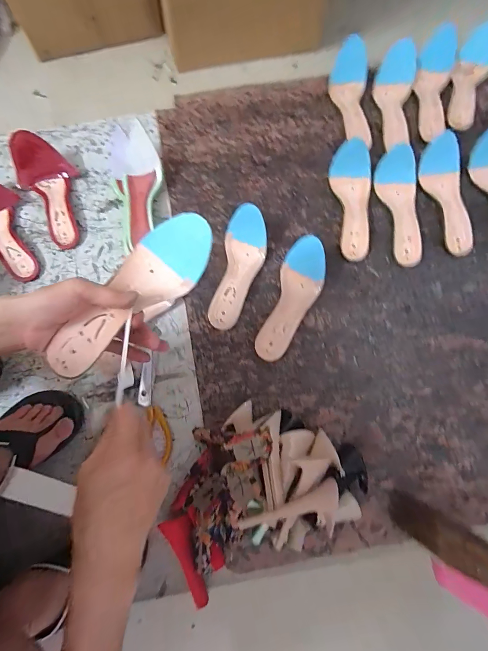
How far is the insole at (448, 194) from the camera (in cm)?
59.9
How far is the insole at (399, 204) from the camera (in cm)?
59.4
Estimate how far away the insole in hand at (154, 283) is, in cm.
35.3
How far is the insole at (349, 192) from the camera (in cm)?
61.1
